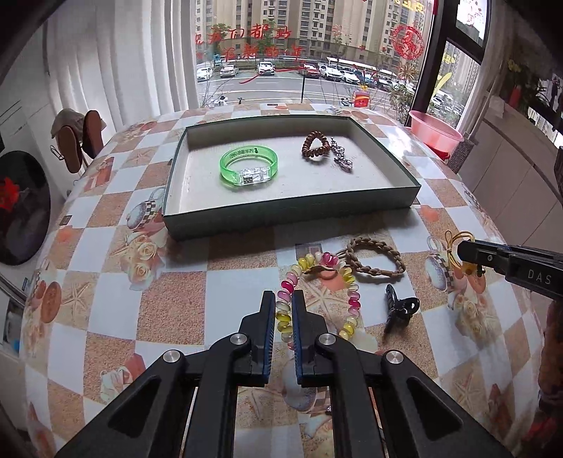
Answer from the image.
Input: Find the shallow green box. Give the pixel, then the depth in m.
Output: (292, 211), 0.20 meters
